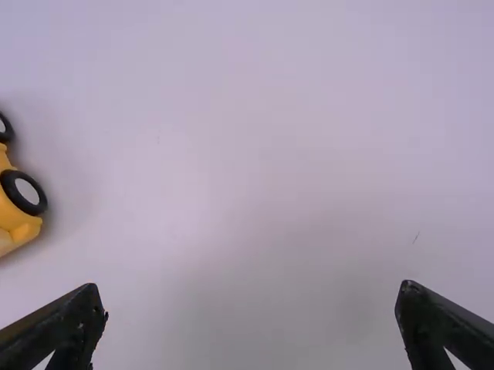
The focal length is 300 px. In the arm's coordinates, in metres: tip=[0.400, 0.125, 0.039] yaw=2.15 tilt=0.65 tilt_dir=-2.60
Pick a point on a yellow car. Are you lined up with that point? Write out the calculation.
Yellow car: at (23, 198)
Where the gripper would land if it went straight down: (247, 277)
Gap right in the image ≈ -0.113 m
Gap up in the image ≈ 0.041 m
Image right, in the arm's axes = (cos(yaw), sin(yaw)) = (cos(2.15), sin(2.15)) = (-0.547, 0.837)
Image up, in the arm's axes = (-sin(yaw), cos(yaw)) = (-0.837, -0.547)
Move = gap right · image right + gap up · image up = -0.113 · (-0.547, 0.837) + 0.041 · (-0.837, -0.547) = (0.027, -0.117) m
Goal = tip + move = (0.400, 0.125) + (0.027, -0.117) = (0.427, 0.008) m
Distance to move = √(0.027² + (-0.117)²) = 0.120 m
Lined up (within 0.02 m)? 0.120 ≥ 0.02, so no
